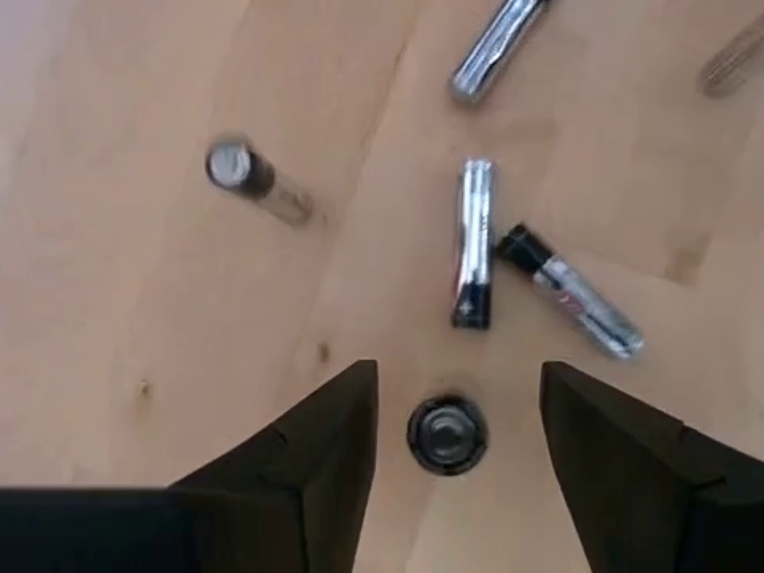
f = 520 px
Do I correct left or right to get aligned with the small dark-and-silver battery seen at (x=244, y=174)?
left
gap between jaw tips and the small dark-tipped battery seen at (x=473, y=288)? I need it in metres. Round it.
0.03 metres
